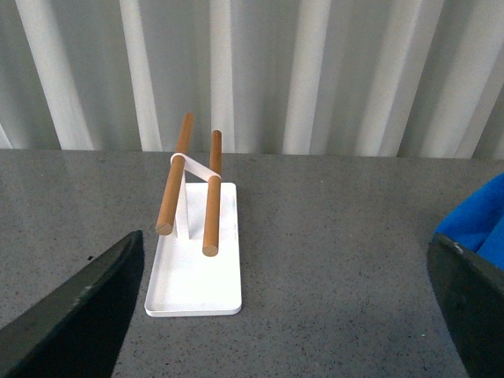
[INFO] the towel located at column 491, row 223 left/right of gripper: right
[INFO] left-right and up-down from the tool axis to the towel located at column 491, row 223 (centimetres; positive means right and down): 26.5, 17.9
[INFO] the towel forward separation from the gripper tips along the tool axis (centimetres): 23.6
